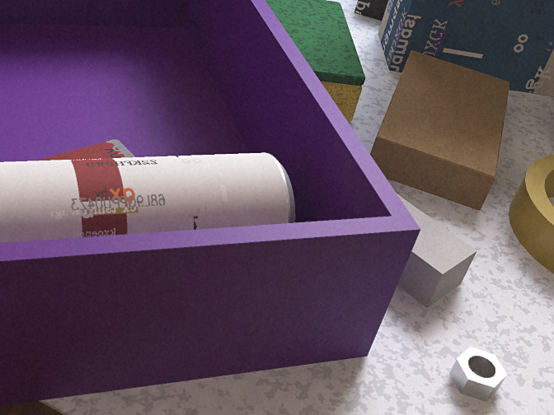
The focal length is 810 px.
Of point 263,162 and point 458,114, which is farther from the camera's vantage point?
point 458,114

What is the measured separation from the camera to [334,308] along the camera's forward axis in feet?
1.081

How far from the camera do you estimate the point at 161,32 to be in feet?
1.788

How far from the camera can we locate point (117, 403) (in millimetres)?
314

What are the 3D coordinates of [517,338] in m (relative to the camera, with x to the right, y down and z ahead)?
(0.114, 0.062, 0.390)

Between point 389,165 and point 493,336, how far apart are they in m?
0.121

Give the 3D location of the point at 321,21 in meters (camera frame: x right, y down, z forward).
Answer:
(0.029, -0.122, 0.537)

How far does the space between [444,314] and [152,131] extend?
0.615ft

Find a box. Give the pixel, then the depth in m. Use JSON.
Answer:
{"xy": [443, 130], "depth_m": 0.477}

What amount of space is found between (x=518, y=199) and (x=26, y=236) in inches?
10.75

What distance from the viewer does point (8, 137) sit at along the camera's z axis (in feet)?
1.387

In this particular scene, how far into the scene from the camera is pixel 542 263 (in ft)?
1.435

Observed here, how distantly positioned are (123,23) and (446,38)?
21.9 centimetres

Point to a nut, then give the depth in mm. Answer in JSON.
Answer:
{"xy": [481, 366], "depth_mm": 364}

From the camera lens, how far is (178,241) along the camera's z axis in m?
0.280

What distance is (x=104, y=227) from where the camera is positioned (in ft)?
1.054

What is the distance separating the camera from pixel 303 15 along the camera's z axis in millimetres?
539

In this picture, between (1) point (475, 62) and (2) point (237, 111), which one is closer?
(2) point (237, 111)
